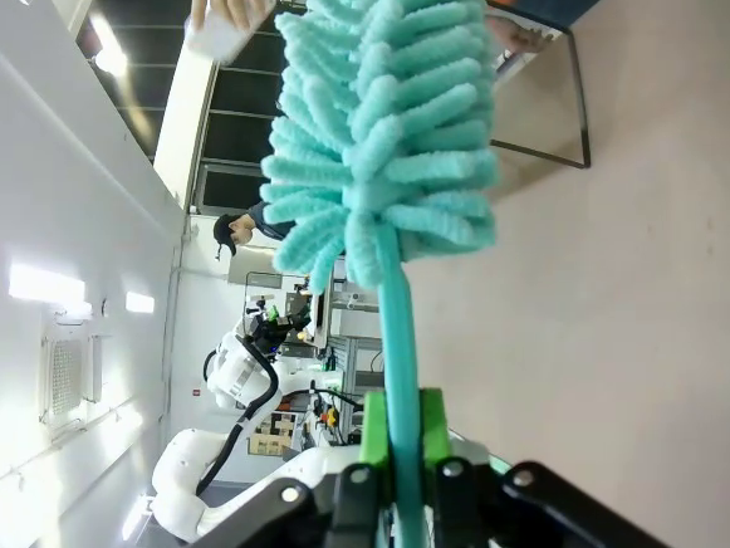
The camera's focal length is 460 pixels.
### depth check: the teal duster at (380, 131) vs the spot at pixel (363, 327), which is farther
the spot at pixel (363, 327)

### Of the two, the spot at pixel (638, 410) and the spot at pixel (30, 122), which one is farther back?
the spot at pixel (30, 122)

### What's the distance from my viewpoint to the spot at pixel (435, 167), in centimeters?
12.2 centimetres

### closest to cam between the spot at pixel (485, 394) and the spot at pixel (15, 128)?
the spot at pixel (485, 394)

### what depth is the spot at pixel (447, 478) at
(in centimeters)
9.7 centimetres

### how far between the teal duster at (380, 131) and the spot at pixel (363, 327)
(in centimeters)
322.7 centimetres

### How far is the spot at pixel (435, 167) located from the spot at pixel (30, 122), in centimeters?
284.9 centimetres

